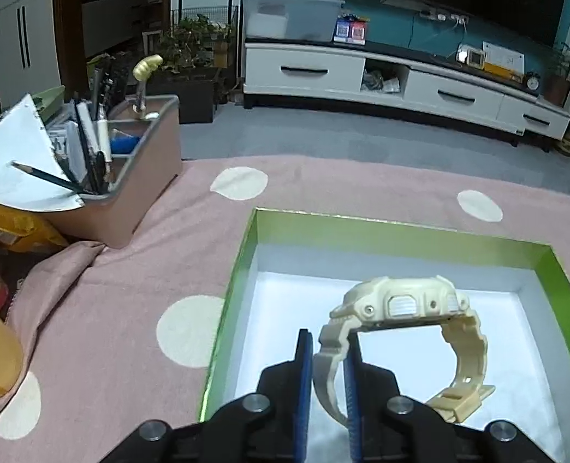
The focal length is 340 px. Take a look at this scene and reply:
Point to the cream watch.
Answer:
[402,334]

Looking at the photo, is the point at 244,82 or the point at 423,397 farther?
the point at 244,82

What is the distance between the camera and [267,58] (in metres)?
1.528

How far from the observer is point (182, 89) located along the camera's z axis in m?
1.479

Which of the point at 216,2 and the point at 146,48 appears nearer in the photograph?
the point at 216,2

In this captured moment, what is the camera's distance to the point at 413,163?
1406 mm

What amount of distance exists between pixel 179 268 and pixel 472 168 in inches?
60.86

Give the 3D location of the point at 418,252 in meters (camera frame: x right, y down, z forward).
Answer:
(0.112, 0.017, 0.267)

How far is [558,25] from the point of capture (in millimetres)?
1331

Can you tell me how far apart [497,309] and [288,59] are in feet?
5.185

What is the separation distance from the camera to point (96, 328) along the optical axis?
9.89 inches

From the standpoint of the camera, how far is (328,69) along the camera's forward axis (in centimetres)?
155.4

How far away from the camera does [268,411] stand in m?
0.072

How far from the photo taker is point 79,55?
194.5 cm

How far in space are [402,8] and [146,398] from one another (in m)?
2.089

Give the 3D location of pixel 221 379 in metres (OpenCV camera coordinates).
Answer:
(-0.038, 0.084, 0.177)

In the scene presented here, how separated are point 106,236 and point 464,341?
328mm

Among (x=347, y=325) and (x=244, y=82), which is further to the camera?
(x=244, y=82)
